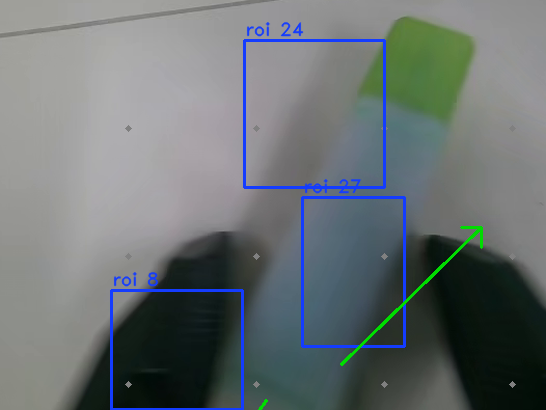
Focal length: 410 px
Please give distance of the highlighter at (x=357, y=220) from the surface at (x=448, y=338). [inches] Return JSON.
{"estimate_in": 1.2}

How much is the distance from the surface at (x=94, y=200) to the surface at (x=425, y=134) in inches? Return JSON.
{"estimate_in": 3.4}

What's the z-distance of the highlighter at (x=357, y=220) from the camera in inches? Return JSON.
{"estimate_in": 3.5}

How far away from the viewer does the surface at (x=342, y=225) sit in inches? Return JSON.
{"estimate_in": 3.5}

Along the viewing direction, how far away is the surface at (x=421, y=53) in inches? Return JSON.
{"estimate_in": 4.2}

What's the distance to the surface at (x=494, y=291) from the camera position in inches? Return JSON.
{"estimate_in": 2.8}

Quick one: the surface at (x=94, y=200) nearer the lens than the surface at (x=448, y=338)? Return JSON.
{"estimate": false}

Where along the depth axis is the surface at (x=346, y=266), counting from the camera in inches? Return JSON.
{"estimate_in": 3.3}

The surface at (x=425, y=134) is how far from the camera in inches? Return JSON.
{"estimate_in": 3.9}

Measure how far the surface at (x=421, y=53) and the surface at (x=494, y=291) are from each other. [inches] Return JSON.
{"estimate_in": 2.6}

